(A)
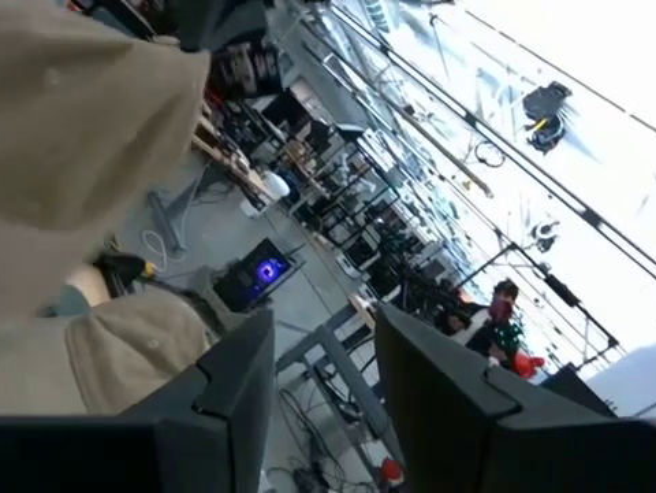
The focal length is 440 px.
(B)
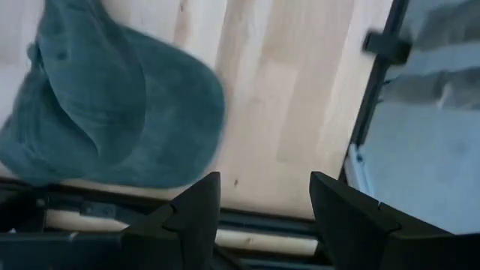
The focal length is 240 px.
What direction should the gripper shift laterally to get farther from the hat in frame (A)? right
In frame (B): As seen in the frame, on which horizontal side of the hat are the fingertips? right
